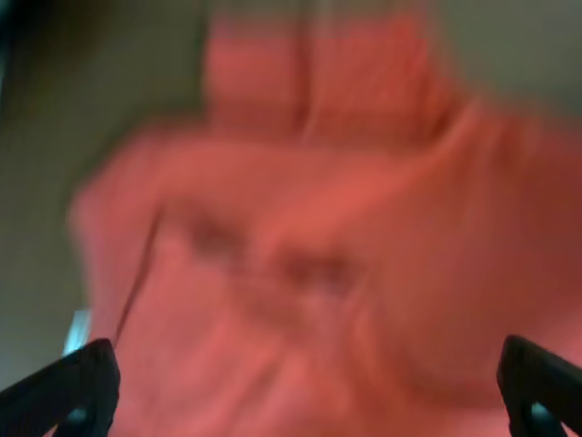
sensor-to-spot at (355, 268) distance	29.8 cm
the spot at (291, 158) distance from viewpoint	29.9 cm
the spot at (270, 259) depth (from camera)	28.7 cm
